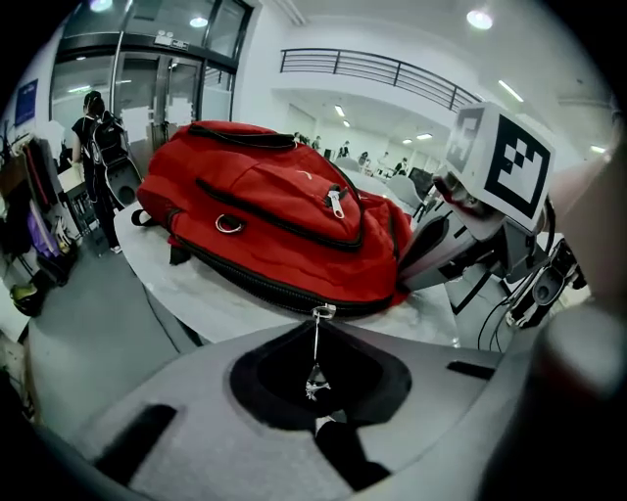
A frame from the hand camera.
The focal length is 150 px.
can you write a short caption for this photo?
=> a red backpack lies on a table in a bright indoor space, with a person standing by the glass doors behind it.
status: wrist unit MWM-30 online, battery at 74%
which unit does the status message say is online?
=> MWM-30
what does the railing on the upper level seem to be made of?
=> metal, by the look of it
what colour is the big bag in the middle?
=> it's red with black trim.
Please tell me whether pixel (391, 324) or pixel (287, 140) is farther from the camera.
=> pixel (287, 140)
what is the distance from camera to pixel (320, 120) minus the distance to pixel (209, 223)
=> around 423 cm
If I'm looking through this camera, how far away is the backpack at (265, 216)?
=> around 15 cm
